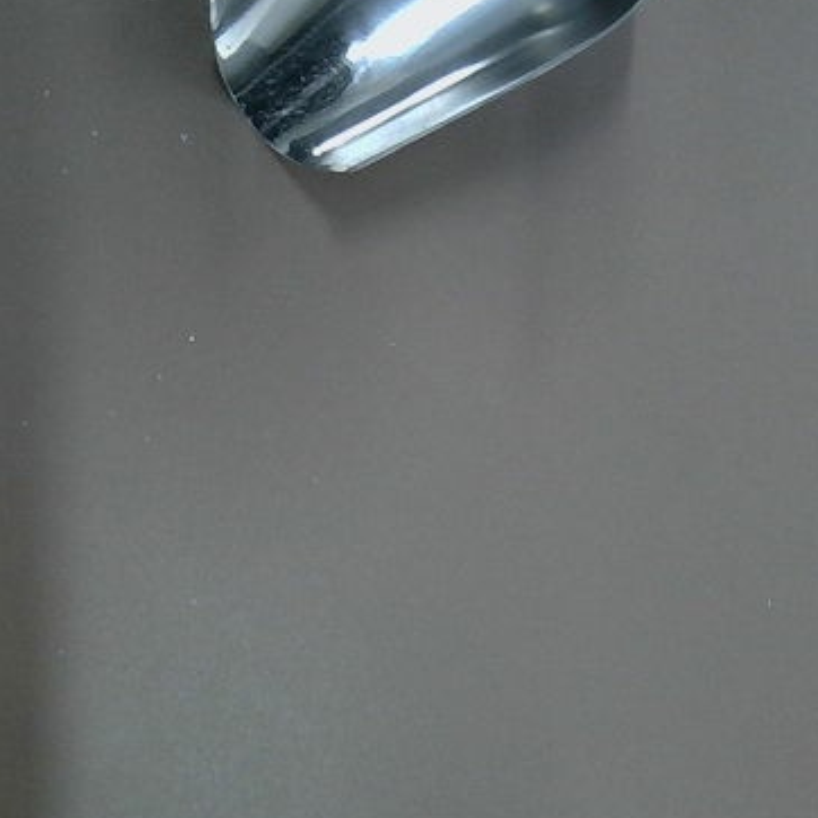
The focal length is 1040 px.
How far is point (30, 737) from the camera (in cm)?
34.6
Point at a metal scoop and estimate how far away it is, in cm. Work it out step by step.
Position in the image: (371, 16)
Edges: (213, 32), (606, 32)
Span in the image = 606 − 213 = 393 px
Physical span ≈ 11.6 cm
Distance from the camera = focal length × physical span / span in the image = 1040 × 11.6 / 393 = 30.7 cm
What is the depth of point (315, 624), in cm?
35.0
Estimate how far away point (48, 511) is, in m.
0.339
